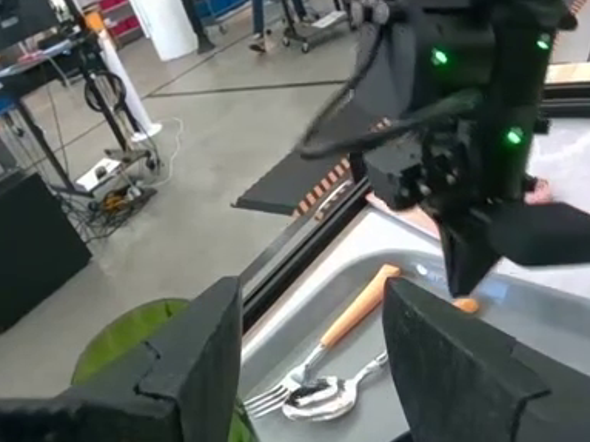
Along the camera's viewing axis, pixel (415, 197) is 33 centimeters out.
The estimated depth of pixel (50, 204) from the camera is 245 centimeters.
The vector from pixel (415, 197) to pixel (184, 151) has a length of 340 centimeters.
